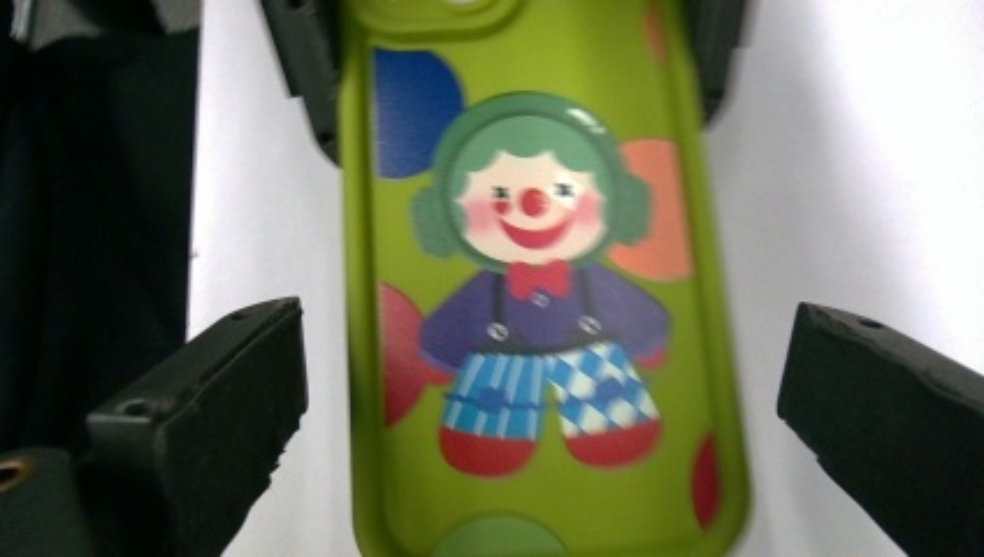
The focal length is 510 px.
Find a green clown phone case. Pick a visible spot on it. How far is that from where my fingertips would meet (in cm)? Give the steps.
Where the fingertips would meet: pixel (531, 307), depth ≈ 11.2 cm
Green clown phone case: pixel (548, 432), depth ≈ 9.7 cm
Ahead = object depth - fingertip depth = 9.7 - 11.2 = -1.5 cm
Right of the fingertips ≈ 0.2 cm
Down from the fingertips ≈ 2.3 cm
Straight-line distance = √(ahead² + right² + down²) = √((-1.5)² + 0.2² + 2.3²) = 2.8 cm
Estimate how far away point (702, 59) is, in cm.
10.6
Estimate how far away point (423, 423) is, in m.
0.10
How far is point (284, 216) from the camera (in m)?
0.18
